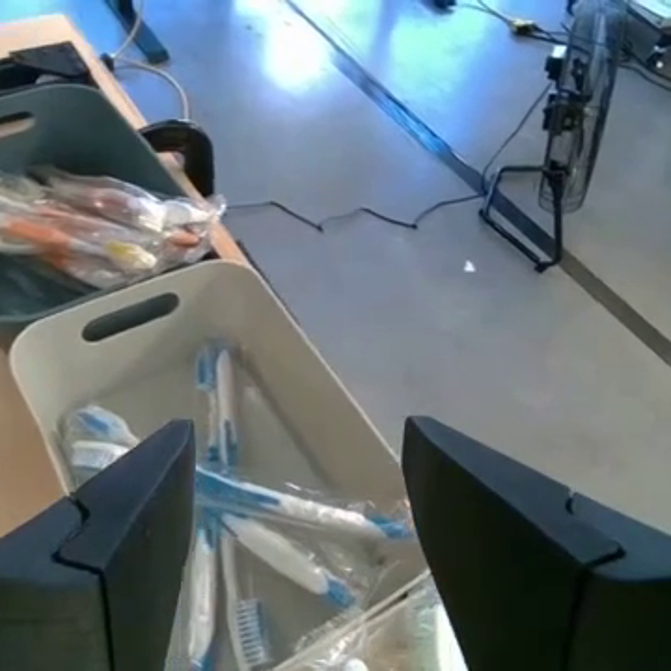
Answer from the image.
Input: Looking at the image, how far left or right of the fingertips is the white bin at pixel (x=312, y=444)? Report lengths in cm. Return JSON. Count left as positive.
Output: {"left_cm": -2}
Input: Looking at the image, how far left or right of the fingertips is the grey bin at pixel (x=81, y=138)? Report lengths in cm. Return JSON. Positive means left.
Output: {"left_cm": 14}
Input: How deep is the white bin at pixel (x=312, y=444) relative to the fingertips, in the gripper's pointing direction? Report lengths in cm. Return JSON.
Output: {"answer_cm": 20}
